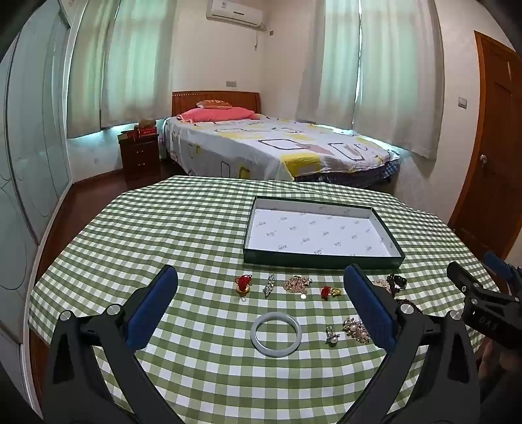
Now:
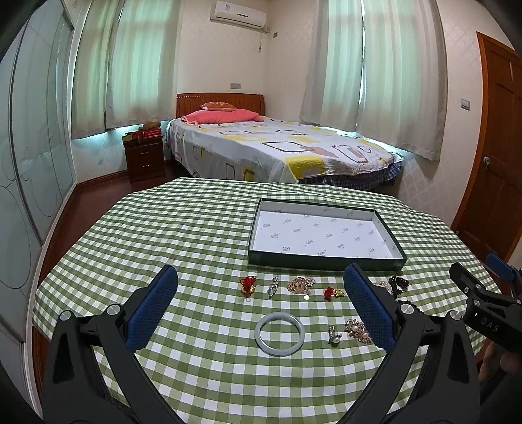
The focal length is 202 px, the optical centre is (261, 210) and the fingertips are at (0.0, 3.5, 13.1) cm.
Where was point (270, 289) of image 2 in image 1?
[266, 288]
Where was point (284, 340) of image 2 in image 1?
[281, 340]
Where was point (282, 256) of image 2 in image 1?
[278, 255]
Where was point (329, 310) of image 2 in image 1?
[326, 309]
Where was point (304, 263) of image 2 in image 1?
[301, 261]
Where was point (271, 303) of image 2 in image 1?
[267, 303]
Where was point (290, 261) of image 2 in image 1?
[286, 259]
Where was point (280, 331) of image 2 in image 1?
[276, 331]
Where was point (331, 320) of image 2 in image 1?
[328, 319]
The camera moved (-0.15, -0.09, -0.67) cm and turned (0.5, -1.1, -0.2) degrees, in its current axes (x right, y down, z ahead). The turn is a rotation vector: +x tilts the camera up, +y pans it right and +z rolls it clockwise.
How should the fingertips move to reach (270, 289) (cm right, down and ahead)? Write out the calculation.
In image 1: (266, 288)
Lens distortion: small
Without the rotation = (266, 288) rotated by (-0.5, 1.1, 0.2) degrees = (270, 290)
Parallax in y = 290 − 289 = 1 px, too small to triangulate
Estimated depth ≈ 30.9 cm
Right of the camera ≈ 1.5 cm
Down from the camera ≈ 12.8 cm
From the fingertips = (right, down, depth) − fingertips = (1.5, 12.8, 30.9) − (0.0, 3.5, 13.1) = (1.5, 9.3, 17.8) cm
Would the fingertips close on that exact spot? no
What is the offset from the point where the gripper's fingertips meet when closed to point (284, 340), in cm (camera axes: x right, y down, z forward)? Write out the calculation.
In image 1: (281, 340)
Lens distortion: too large to triangulate
Estimated depth ≈ 23.5 cm
Right of the camera ≈ 3.3 cm
Down from the camera ≈ 17.9 cm
From the fingertips = (right, down, depth) − fingertips = (3.3, 17.9, 23.5) − (0.0, 3.5, 13.1) = (3.3, 14.4, 10.4) cm
Would the fingertips close on that exact spot? no
